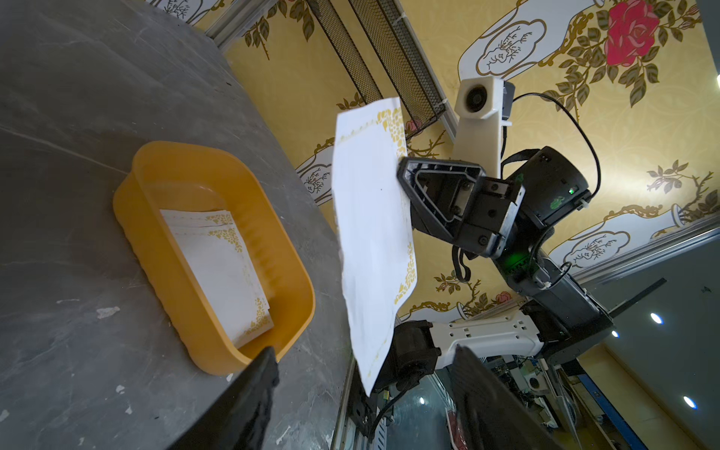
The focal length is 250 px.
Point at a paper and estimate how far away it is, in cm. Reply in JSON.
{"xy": [206, 233], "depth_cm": 31.4}
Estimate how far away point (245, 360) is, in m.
0.224
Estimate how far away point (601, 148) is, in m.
0.621
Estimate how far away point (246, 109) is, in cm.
58.2
